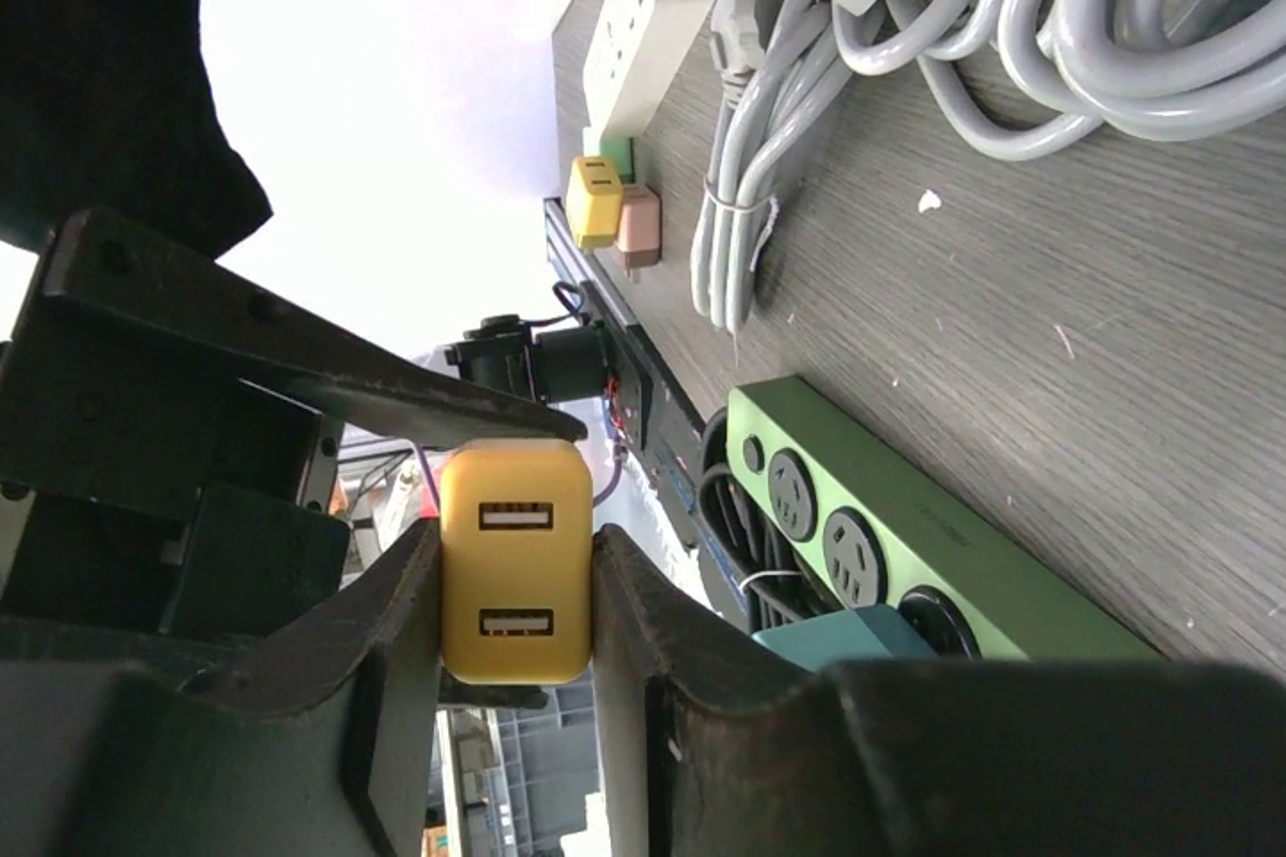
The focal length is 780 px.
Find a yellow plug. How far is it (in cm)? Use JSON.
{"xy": [595, 191], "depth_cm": 47.9}
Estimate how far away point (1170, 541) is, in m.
0.17
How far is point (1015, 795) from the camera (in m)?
0.03
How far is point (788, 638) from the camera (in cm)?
22.2
